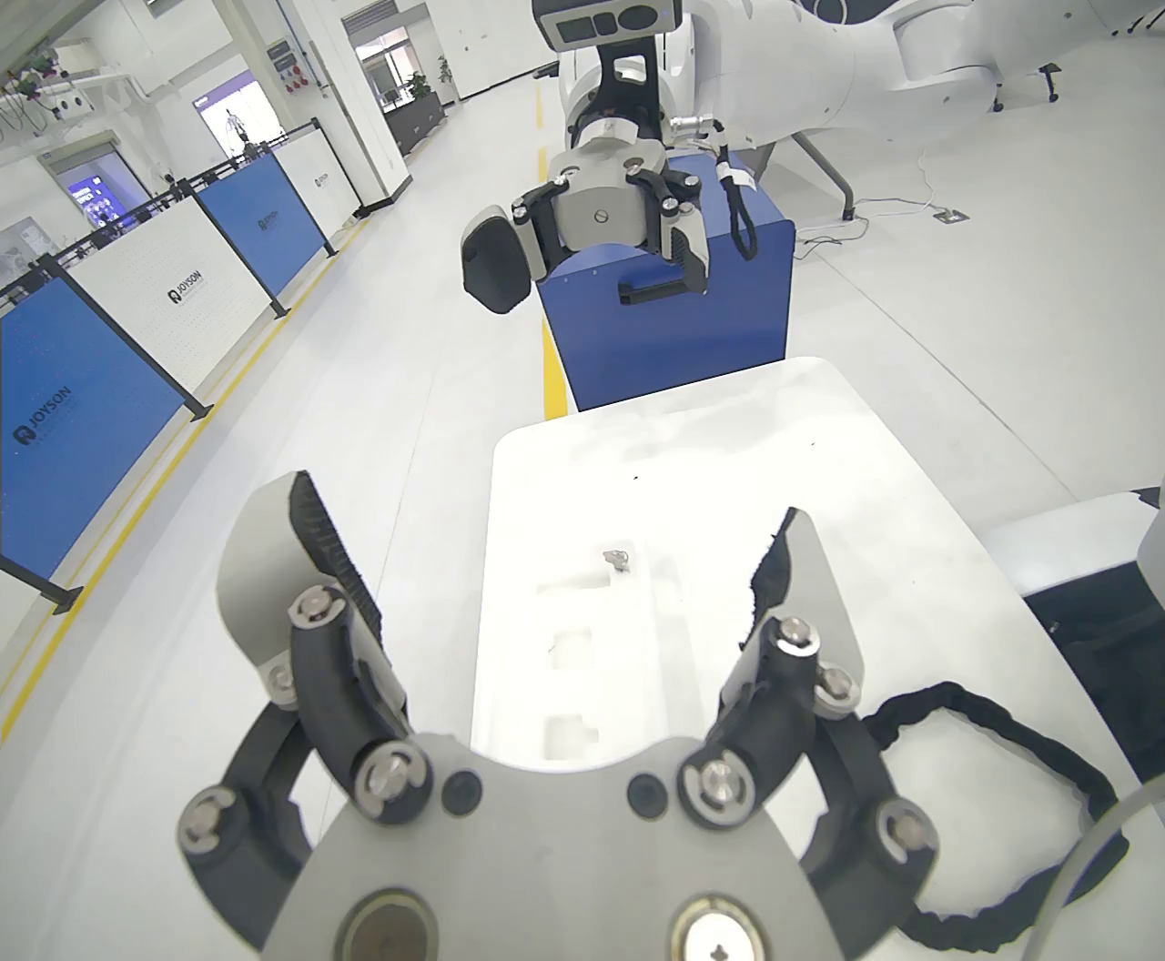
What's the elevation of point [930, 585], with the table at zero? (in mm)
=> 0
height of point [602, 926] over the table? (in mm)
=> 429
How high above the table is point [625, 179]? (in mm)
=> 427
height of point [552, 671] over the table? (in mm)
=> 29
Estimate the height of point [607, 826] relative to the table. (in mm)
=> 427
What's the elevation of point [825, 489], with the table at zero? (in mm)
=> 0
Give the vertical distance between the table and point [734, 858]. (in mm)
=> 422
